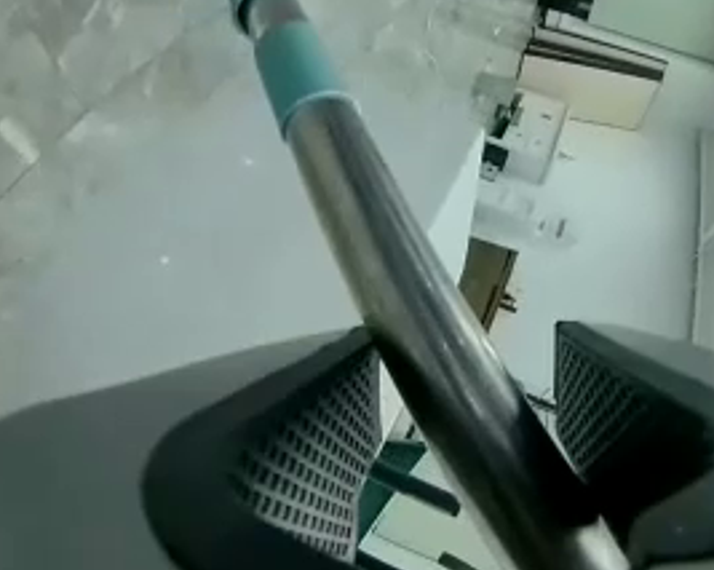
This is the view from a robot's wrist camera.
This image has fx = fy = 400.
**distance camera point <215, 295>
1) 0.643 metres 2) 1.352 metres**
1

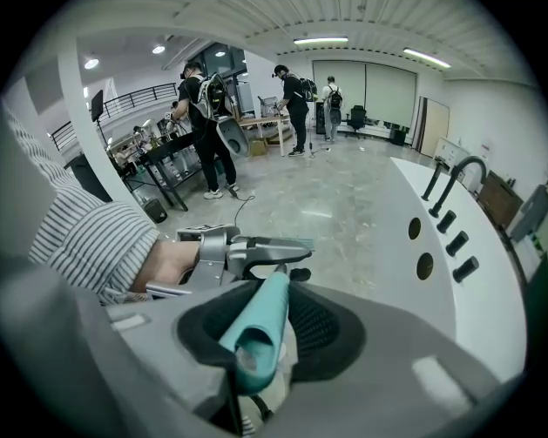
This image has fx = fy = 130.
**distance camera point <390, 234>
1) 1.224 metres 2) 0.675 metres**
2

